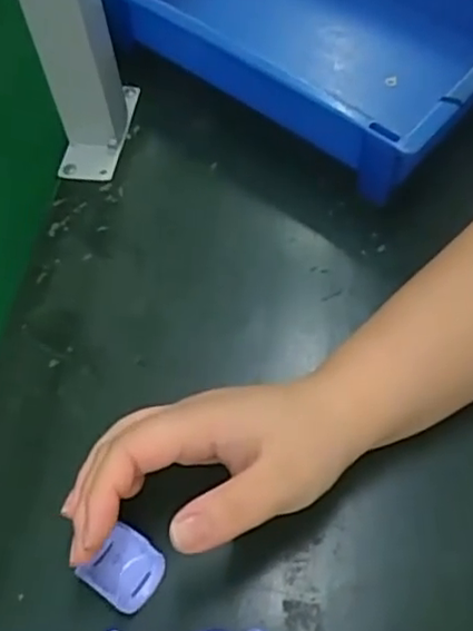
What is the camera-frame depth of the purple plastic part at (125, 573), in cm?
34.4
